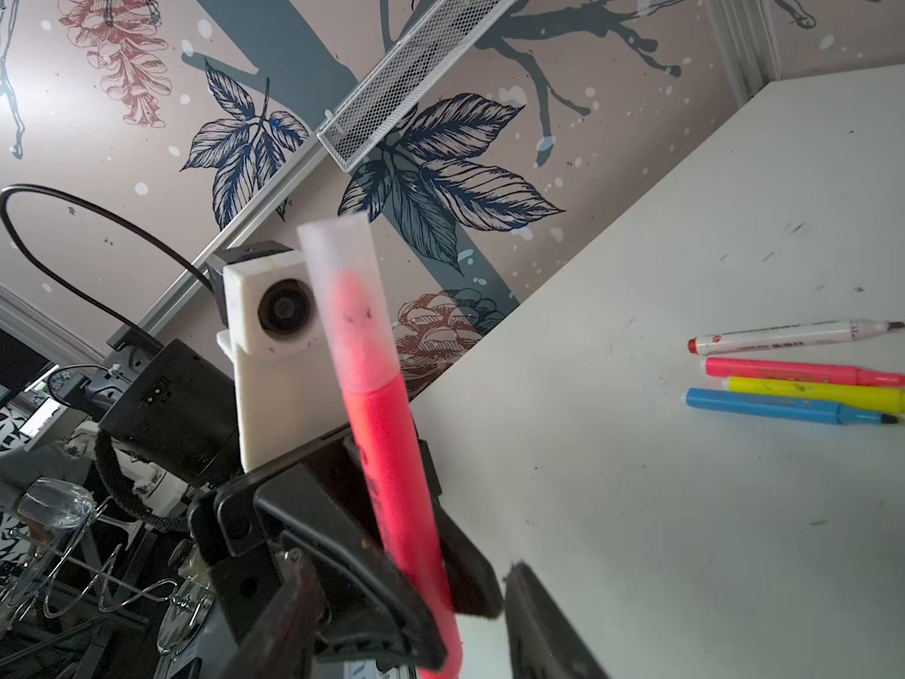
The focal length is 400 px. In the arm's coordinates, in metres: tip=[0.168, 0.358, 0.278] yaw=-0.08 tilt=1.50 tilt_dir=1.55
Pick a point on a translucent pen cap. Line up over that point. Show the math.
Translucent pen cap: at (343, 280)
Where the gripper would land: (436, 605)
Error right in the picture ≈ 0.026 m, after correcting for the viewing angle (in raw pixels, the point is left of the landing spot)
Error up in the picture ≈ 0.025 m
Picture right, in the arm's axes = (cos(yaw), sin(yaw)) = (cos(-0.08), sin(-0.08)) = (0.997, -0.080)
Picture up, in the arm's axes = (-sin(yaw), cos(yaw)) = (0.080, 0.997)
Move = error right × picture right + error up × picture up = 0.026 × (0.997, -0.080) + 0.025 × (0.080, 0.997) = (0.028, 0.023) m
New position = tip + move = (0.168, 0.358) + (0.028, 0.023) = (0.196, 0.381) m
Distance to move = √(0.028² + 0.023²) = 0.036 m
Lined up before the move (within 0.02 m)? 0.036 ≥ 0.02, so no
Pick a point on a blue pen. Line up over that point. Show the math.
Blue pen: at (790, 411)
Where the gripper would land: (436, 605)
Error right in the picture ≈ 0.163 m
Error up in the picture ≈ 0.172 m
Picture right, in the arm's axes = (cos(yaw), sin(yaw)) = (cos(-0.08), sin(-0.08)) = (0.997, -0.080)
Picture up, in the arm's axes = (-sin(yaw), cos(yaw)) = (0.080, 0.997)
Move = error right × picture right + error up × picture up = 0.163 × (0.997, -0.080) + 0.172 × (0.080, 0.997) = (0.176, 0.158) m
New position = tip + move = (0.168, 0.358) + (0.176, 0.158) = (0.344, 0.516) m
Distance to move = √(0.176² + 0.158²) = 0.237 m
Lined up before the move (within 0.02 m)? 0.237 ≥ 0.02, so no
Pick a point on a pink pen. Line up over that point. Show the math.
Pink pen: at (808, 372)
Where the gripper would land: (436, 605)
Error right in the picture ≈ 0.190 m
Error up in the picture ≈ 0.192 m
Picture right, in the arm's axes = (cos(yaw), sin(yaw)) = (cos(-0.08), sin(-0.08)) = (0.997, -0.080)
Picture up, in the arm's axes = (-sin(yaw), cos(yaw)) = (0.080, 0.997)
Move = error right × picture right + error up × picture up = 0.190 × (0.997, -0.080) + 0.192 × (0.080, 0.997) = (0.205, 0.176) m
New position = tip + move = (0.168, 0.358) + (0.205, 0.176) = (0.373, 0.534) m
Distance to move = √(0.205² + 0.176²) = 0.270 m
Lined up before the move (within 0.02 m)? 0.270 ≥ 0.02, so no
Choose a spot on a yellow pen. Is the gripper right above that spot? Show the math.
Yellow pen: at (845, 398)
Where the gripper would land: (436, 605)
Error right in the picture ≈ 0.192 m
Error up in the picture ≈ 0.163 m
Picture right, in the arm's axes = (cos(yaw), sin(yaw)) = (cos(-0.08), sin(-0.08)) = (0.997, -0.080)
Picture up, in the arm's axes = (-sin(yaw), cos(yaw)) = (0.080, 0.997)
Move = error right × picture right + error up × picture up = 0.192 × (0.997, -0.080) + 0.163 × (0.080, 0.997) = (0.204, 0.147) m
New position = tip + move = (0.168, 0.358) + (0.204, 0.147) = (0.372, 0.505) m
Distance to move = √(0.204² + 0.147²) = 0.251 m
Lined up (within 0.02 m)? 0.251 ≥ 0.02, so no
